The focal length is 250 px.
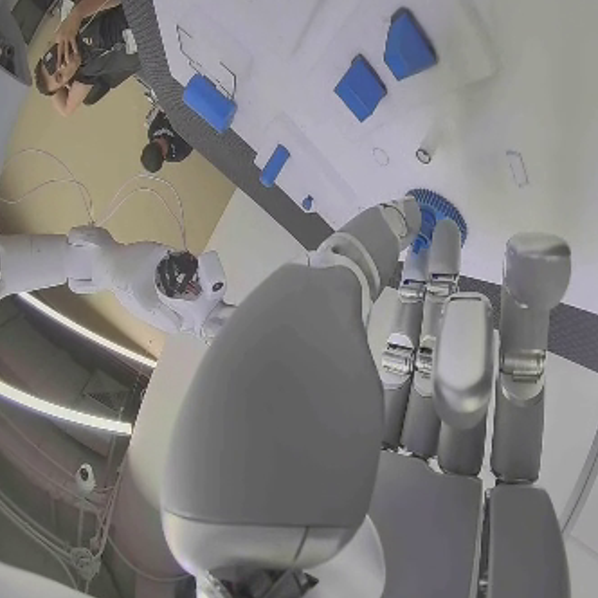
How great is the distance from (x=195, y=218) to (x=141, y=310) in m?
1.85

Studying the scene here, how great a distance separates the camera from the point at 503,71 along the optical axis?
59 millimetres

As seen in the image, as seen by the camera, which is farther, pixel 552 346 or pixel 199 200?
pixel 199 200

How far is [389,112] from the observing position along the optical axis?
0.387 feet

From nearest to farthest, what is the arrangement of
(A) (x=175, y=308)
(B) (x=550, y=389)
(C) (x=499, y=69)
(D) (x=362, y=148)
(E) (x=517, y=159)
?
(C) (x=499, y=69) < (E) (x=517, y=159) < (D) (x=362, y=148) < (A) (x=175, y=308) < (B) (x=550, y=389)

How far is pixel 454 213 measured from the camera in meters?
0.15

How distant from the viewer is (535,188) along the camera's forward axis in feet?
0.27

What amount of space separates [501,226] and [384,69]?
0.11 m

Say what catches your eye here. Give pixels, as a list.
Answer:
- task board (514, 56)

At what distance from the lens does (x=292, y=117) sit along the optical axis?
0.668 ft

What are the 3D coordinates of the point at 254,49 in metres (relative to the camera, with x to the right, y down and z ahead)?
(-0.042, -0.150, 0.153)

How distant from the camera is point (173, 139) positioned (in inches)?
70.51

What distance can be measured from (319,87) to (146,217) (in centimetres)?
211.2

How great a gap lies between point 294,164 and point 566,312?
0.983 ft

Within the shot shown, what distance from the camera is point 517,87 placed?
5.8 centimetres

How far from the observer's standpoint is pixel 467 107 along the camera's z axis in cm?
8.5

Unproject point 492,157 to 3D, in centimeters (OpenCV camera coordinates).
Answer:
(9.9, -6.3, 9.4)

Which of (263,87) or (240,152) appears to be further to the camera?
(240,152)
